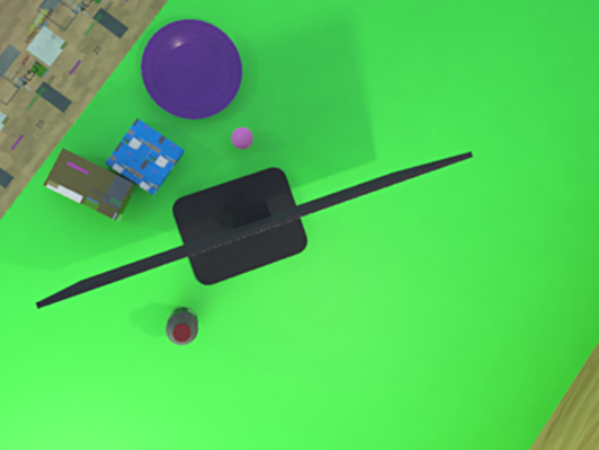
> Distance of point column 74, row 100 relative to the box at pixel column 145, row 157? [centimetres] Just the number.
100
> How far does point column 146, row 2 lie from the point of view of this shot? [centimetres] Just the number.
213
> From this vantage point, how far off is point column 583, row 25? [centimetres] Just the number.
139
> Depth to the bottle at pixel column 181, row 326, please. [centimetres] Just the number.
113
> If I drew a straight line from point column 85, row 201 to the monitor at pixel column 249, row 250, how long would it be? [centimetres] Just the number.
30
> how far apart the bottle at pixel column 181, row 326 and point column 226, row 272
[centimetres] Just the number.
17
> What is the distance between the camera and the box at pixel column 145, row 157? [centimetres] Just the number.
122
